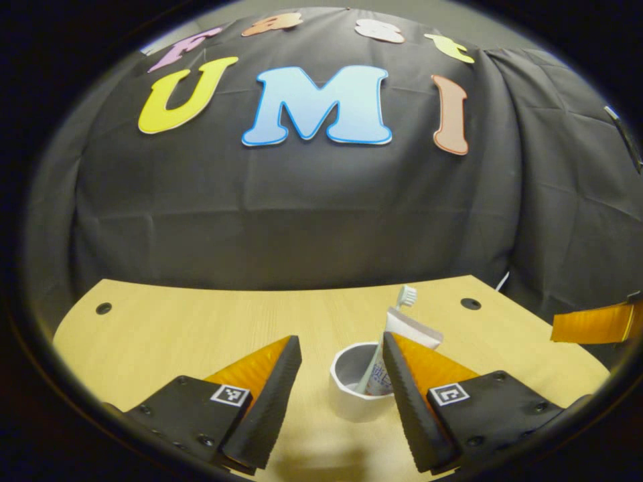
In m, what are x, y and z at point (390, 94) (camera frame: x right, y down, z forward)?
(0.190, -0.501, 0.466)

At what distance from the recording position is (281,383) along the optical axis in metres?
0.088

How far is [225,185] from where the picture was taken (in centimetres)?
52.6

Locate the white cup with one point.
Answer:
(353, 385)

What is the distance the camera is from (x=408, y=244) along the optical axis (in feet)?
2.037

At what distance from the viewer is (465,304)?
45.4 centimetres

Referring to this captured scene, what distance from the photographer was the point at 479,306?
432mm

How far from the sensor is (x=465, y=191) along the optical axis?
58.7 cm

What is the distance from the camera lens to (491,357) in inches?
9.75

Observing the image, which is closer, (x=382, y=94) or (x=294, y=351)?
(x=294, y=351)

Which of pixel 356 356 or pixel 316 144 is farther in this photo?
pixel 316 144

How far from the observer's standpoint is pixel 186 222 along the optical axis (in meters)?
0.529

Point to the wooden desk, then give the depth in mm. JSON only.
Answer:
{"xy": [182, 328], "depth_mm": 323}

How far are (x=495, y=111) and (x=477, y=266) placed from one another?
798mm

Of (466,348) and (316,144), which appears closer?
(466,348)

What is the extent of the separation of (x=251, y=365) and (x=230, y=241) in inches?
20.39

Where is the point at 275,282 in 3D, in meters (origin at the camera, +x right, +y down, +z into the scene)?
(-0.137, 0.136, 0.604)

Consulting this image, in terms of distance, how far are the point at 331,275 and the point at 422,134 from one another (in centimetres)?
56.1

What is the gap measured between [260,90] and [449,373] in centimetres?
75.6

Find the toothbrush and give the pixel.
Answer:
(406,296)

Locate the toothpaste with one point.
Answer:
(414, 331)
